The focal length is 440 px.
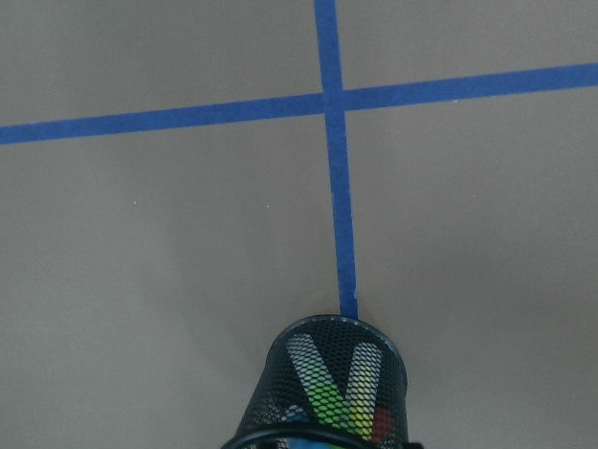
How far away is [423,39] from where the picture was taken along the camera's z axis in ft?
0.675

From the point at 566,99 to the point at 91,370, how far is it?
316 millimetres

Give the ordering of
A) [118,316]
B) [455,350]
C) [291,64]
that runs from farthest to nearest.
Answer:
1. [118,316]
2. [455,350]
3. [291,64]

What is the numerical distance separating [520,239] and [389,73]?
0.348 ft

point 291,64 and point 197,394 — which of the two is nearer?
point 291,64

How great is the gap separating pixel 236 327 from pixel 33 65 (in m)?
0.186

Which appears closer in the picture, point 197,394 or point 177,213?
point 177,213

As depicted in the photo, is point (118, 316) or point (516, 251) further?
point (118, 316)

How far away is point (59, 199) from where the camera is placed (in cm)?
26.2

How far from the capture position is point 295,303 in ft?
0.833

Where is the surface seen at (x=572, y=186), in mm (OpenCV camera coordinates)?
(132, -18, 212)

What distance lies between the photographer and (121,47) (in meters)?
0.231

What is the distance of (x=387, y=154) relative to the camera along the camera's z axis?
223 millimetres

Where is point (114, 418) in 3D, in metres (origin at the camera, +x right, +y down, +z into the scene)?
(-0.126, 0.132, 0.300)

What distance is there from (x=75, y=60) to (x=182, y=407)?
21.8 cm

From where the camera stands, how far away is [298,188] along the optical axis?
0.772 feet

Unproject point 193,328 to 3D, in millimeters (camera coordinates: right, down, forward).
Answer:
(-64, 64, 270)

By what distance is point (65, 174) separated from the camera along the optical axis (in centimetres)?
25.7

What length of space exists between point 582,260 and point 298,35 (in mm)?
180

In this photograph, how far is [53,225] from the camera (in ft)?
0.876

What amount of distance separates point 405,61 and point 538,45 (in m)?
0.059

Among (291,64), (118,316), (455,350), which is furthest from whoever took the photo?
(118,316)

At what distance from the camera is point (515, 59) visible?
0.661 feet
